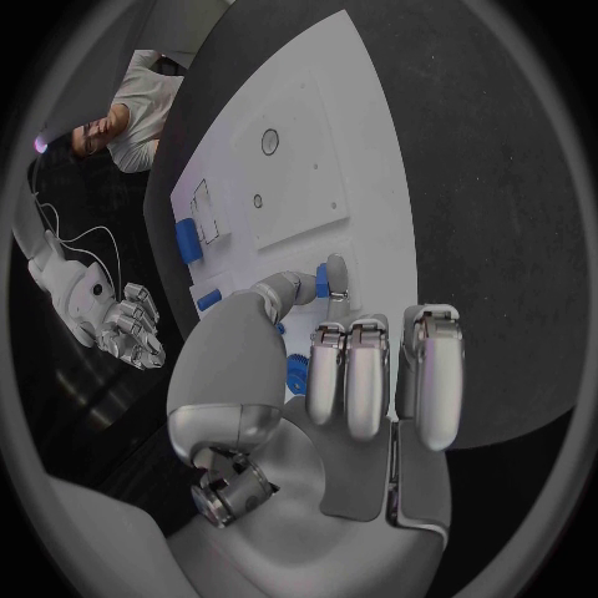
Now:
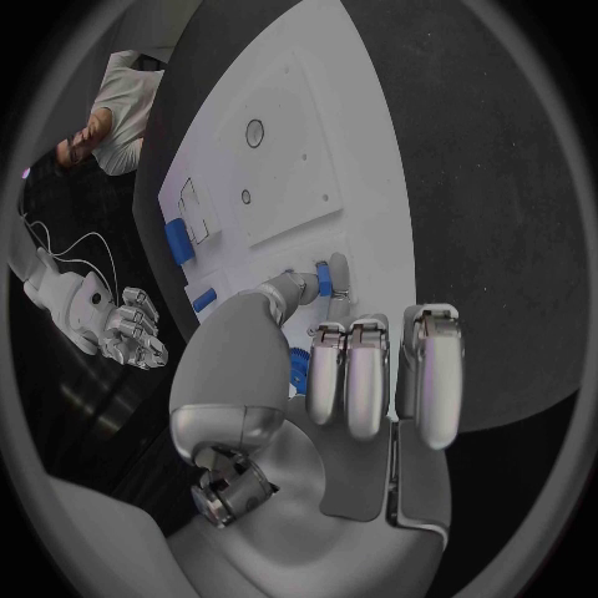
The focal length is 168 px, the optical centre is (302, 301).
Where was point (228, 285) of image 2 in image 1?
[233, 287]
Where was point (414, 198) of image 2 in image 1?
[416, 209]
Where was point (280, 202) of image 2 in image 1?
[291, 207]
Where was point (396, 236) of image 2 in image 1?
[399, 244]
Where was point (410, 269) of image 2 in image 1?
[412, 277]
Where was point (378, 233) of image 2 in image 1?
[382, 241]
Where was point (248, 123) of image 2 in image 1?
[264, 132]
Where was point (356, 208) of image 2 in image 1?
[362, 217]
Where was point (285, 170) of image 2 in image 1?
[297, 177]
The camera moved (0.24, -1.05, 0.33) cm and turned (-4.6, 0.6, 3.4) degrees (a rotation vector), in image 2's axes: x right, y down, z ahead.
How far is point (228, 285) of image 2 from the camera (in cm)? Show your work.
In image 1: (233, 287)
Lens distortion: small
Without the rotation = (233, 287) rotated by (4.6, -0.6, -3.4) degrees = (229, 277)
Shift in y = 277 - 285 = -8 px, too small to triangulate
Depth by eye: about 22.9 cm
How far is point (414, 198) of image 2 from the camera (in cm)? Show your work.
In image 1: (416, 209)
Lens distortion: too large to triangulate
Depth by eye: about 9.5 cm
